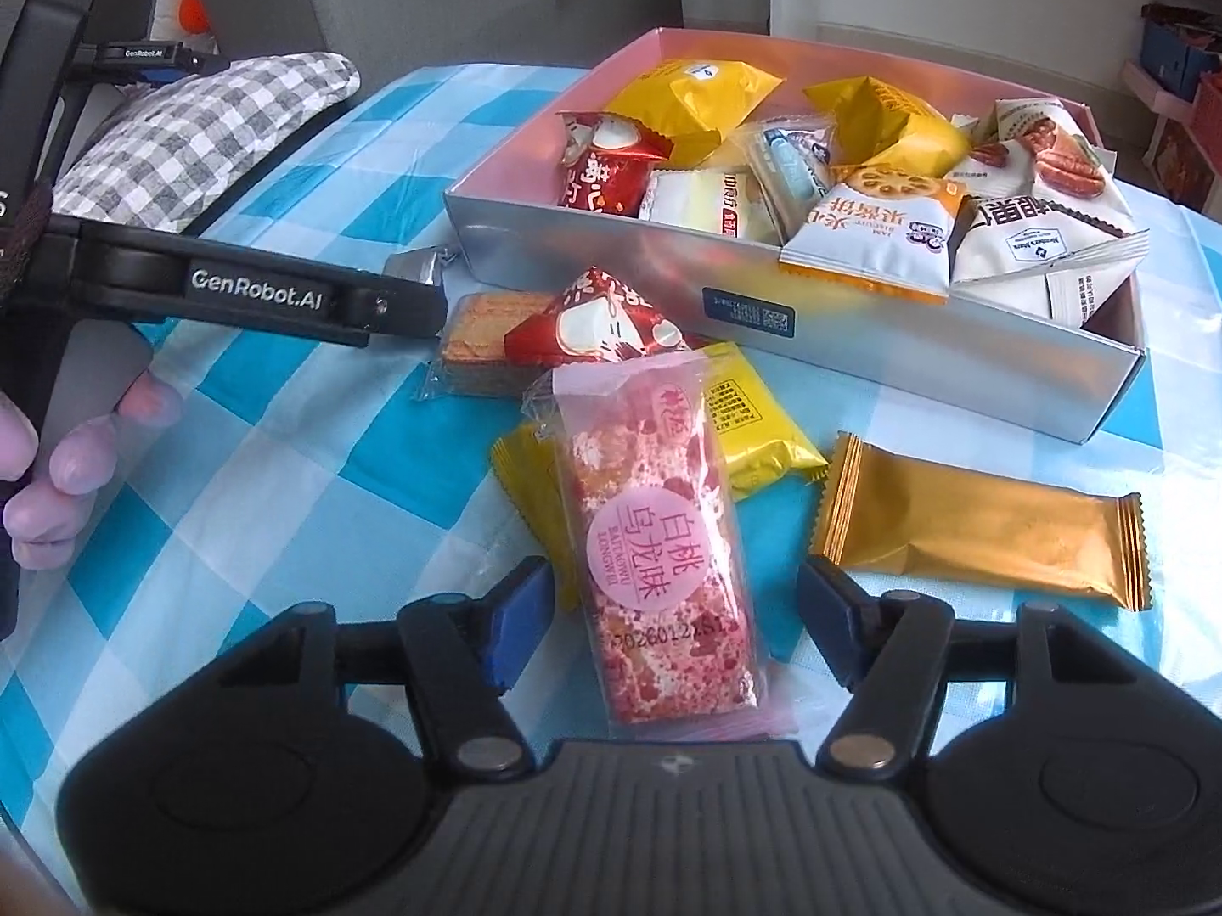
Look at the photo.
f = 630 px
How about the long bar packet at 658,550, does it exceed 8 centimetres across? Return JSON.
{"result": false}
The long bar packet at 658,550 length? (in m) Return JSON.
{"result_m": 0.087}
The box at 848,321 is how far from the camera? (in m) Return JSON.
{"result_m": 0.192}
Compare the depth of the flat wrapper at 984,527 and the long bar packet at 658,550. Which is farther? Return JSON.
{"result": "flat wrapper"}
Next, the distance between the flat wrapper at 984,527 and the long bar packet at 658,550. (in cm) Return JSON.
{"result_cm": 9.5}
